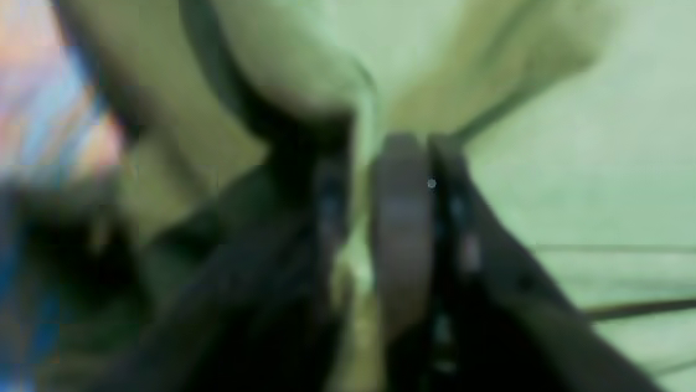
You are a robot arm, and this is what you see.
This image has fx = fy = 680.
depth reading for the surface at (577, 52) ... 18.7 centimeters
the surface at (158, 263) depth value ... 17.7 centimeters
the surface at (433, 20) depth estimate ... 18.1 centimeters
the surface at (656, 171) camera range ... 19.9 centimeters
